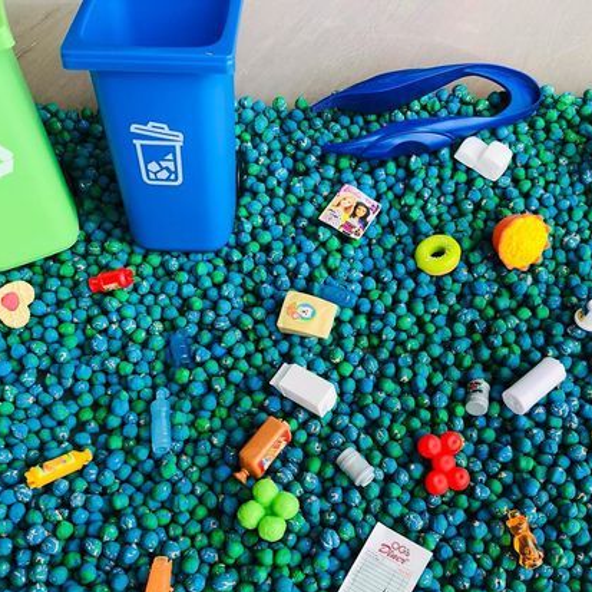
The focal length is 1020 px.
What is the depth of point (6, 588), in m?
0.462
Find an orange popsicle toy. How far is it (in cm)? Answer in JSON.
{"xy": [156, 589], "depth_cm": 45.4}
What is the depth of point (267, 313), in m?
0.535
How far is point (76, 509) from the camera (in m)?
0.478
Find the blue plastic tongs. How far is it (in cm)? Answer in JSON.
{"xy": [425, 126], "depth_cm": 57.7}
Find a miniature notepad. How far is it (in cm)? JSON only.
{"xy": [377, 586], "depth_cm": 46.3}
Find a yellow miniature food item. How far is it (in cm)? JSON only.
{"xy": [58, 468], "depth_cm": 48.1}
